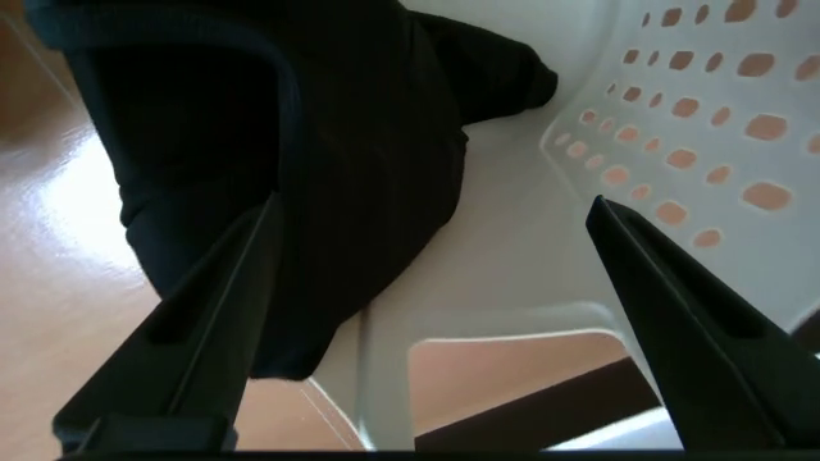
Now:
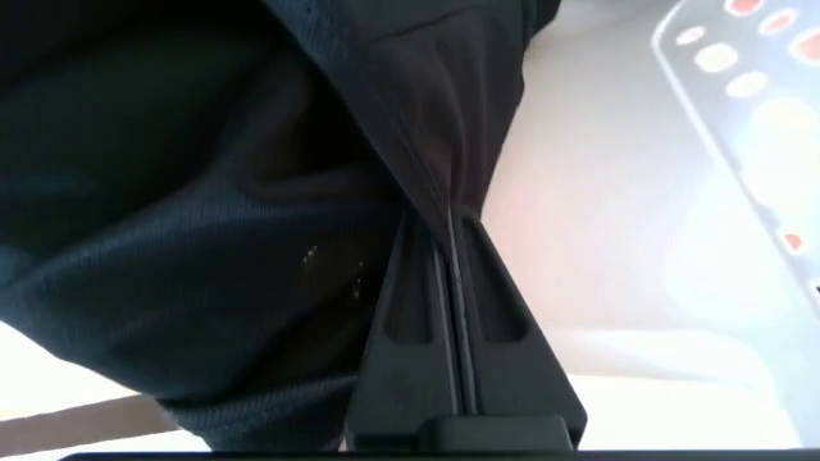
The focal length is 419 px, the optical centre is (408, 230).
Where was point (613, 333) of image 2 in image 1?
[523, 310]
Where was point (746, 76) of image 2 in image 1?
[596, 157]
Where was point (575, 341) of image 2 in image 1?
[499, 318]
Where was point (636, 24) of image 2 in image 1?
[530, 137]
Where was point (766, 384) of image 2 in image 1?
[618, 319]
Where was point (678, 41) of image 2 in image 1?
[555, 143]
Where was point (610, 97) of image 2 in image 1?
[516, 180]
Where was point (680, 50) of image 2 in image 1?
[559, 149]
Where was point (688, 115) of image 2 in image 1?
[566, 184]
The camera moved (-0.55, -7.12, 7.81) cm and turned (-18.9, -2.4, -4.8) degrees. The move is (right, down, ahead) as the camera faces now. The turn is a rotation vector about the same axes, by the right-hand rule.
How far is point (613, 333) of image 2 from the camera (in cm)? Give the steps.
Match in image 1: (523, 310)
Lens distortion: small
Without the rotation = (523, 310) rotated by (18.9, 2.4, 4.8) degrees = (539, 181)
Disparity in y = 181 - 333 = -152 px
Pixels from centre = 181 - 230 = -49 px
Depth = (focal length * move down - pixels from centre * move ahead) / disparity = (419 * (-7.12) - (-49) * 7.81) / (-152) = (-2983.28 - (-382.69)) / (-152) = -2600.59 / (-152) = 17.1 cm
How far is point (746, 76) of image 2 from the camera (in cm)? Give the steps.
Match in image 1: (596, 157)
Lens distortion: small
Without the rotation = (596, 157) rotated by (18.9, 2.4, 4.8) degrees = (654, 17)
Disparity in x = 654 - 746 = -92 px
Pixels from centre = 654 - 408 = 246 px
Depth = (focal length * move right - pixels from centre * move ahead) / disparity = (419 * (-0.55) - 246 * 7.81) / (-92) = (-230.45 - 1921.26) / (-92) = -2151.71 / (-92) = 23.4 cm
